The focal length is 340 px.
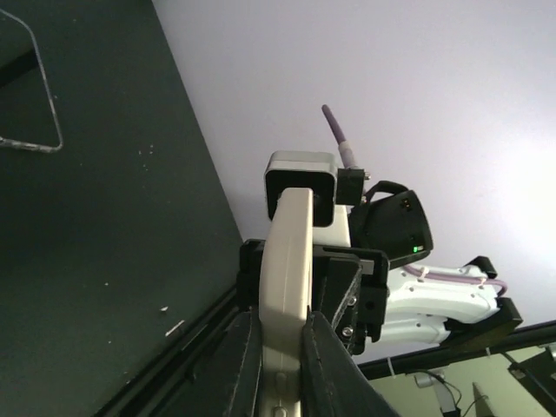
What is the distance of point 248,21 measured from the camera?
30.84 inches

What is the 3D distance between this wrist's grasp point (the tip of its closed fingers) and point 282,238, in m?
0.03

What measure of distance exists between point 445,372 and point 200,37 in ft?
3.21

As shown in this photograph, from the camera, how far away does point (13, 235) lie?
0.29 m

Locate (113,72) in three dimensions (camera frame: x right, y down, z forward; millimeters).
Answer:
(-248, -208, 507)

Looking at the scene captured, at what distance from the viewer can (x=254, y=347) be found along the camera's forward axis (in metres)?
0.07

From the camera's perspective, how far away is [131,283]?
0.40 metres

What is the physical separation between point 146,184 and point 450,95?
2.026 ft

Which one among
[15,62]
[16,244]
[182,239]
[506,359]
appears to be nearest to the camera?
[16,244]

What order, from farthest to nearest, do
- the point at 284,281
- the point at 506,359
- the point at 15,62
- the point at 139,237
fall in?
the point at 506,359 > the point at 139,237 > the point at 15,62 > the point at 284,281

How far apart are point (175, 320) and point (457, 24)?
2.484ft

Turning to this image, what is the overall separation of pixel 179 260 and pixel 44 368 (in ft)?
0.80

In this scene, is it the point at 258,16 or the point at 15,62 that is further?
the point at 258,16

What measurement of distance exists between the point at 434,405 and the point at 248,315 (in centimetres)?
89.6

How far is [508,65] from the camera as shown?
0.67 m

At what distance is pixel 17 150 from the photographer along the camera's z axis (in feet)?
1.05

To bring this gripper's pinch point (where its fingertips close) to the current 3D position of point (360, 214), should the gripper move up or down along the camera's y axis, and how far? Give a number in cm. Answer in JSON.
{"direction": "up", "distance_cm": 3.1}

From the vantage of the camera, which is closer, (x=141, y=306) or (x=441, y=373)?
(x=141, y=306)

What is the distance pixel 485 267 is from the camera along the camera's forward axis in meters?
0.44

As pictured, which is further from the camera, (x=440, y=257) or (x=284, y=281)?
(x=440, y=257)

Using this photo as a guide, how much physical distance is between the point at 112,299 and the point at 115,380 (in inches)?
3.20

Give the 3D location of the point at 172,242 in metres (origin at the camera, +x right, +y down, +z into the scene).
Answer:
(-0.159, 0.047, 0.510)

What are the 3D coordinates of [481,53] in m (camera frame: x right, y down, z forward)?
(0.408, -0.317, 0.678)

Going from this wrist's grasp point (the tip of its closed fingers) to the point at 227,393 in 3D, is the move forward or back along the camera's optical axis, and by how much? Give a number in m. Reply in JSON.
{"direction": "back", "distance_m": 0.042}

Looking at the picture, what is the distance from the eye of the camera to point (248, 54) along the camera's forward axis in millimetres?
791

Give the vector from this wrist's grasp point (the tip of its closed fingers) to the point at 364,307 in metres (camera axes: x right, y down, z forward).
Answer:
(0.057, 0.032, 0.134)

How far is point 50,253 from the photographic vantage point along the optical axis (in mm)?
319
